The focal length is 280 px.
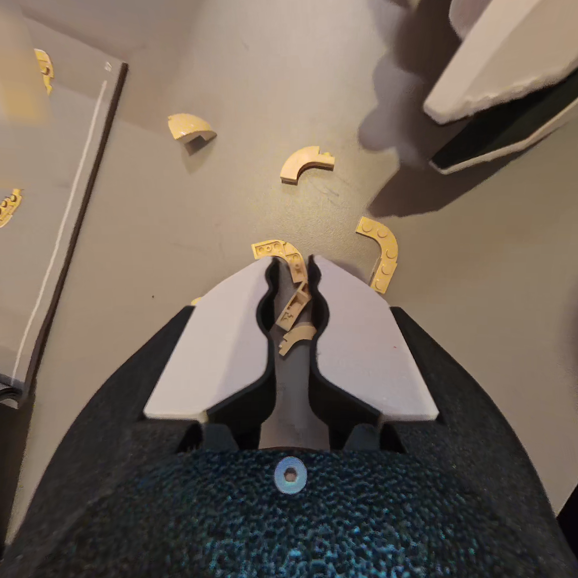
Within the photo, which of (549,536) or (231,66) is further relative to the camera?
(231,66)

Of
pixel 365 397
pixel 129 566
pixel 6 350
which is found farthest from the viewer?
pixel 6 350

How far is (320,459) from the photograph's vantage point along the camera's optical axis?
0.170 feet

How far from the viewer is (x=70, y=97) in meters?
0.14

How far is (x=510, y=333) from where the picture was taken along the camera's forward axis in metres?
0.14

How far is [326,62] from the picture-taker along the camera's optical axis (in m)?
0.13

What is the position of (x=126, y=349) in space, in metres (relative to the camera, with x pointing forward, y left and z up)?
(0.161, 0.091, -0.034)

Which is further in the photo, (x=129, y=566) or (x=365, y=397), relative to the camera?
(x=365, y=397)

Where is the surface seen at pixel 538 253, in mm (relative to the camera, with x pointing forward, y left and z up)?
(137, -124, 18)

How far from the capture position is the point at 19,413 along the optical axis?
6.82 inches

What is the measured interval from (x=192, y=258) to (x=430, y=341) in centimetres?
11.9

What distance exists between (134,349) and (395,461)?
0.499ft

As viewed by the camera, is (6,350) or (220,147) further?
(6,350)

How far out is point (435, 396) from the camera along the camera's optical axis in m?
0.07

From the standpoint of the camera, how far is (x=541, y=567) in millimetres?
42

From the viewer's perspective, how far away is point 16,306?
156 millimetres

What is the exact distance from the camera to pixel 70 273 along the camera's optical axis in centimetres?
15.6

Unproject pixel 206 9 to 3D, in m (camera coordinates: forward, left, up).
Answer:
(0.128, 0.038, 0.129)

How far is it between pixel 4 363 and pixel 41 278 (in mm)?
55

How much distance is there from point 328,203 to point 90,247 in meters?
0.13

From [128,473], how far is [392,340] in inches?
2.70

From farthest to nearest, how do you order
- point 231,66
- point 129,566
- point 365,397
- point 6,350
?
1. point 6,350
2. point 231,66
3. point 365,397
4. point 129,566

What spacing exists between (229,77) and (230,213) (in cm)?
6.3
